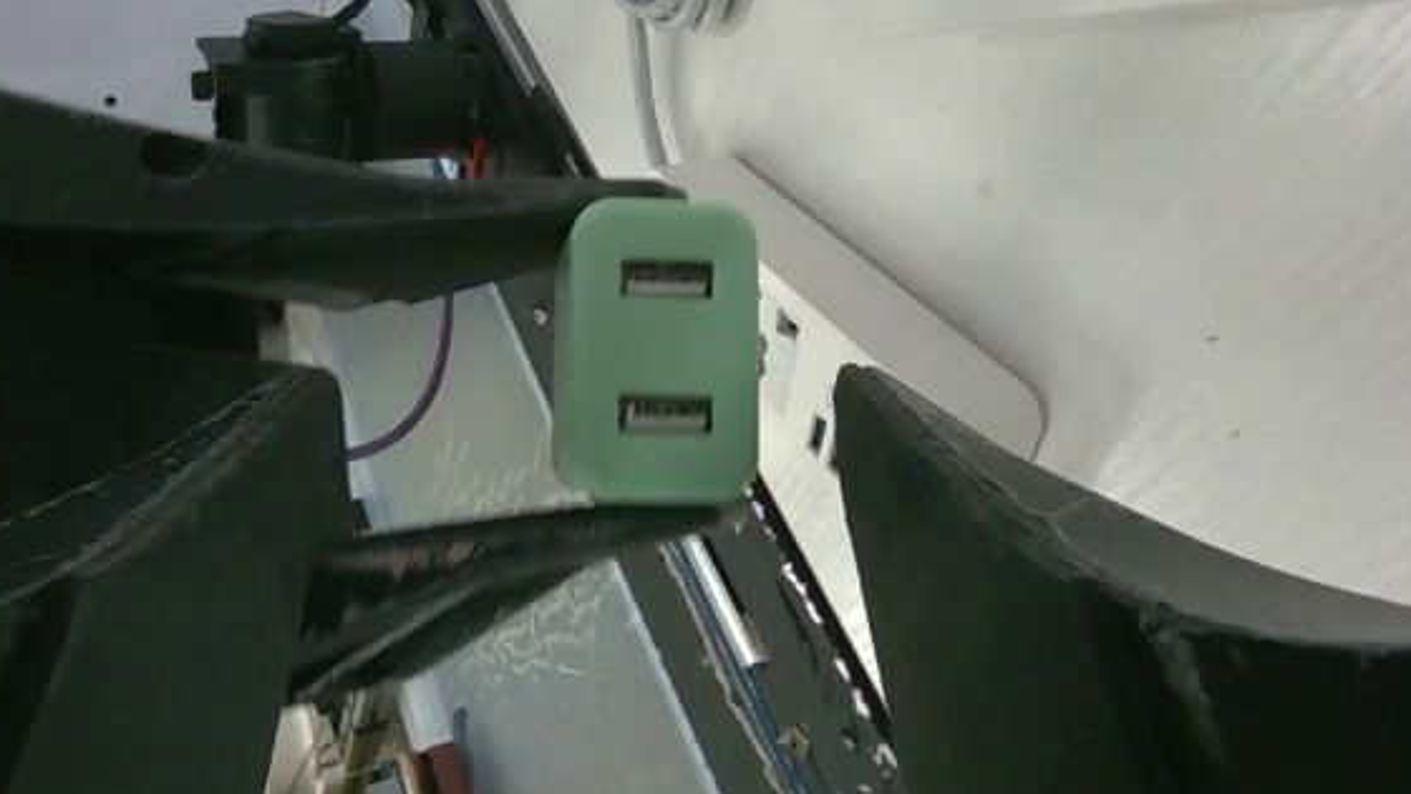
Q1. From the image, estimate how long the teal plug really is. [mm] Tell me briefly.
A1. About 40 mm.

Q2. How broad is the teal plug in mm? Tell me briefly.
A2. Maybe 27 mm.

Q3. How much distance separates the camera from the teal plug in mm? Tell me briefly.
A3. Approximately 145 mm.

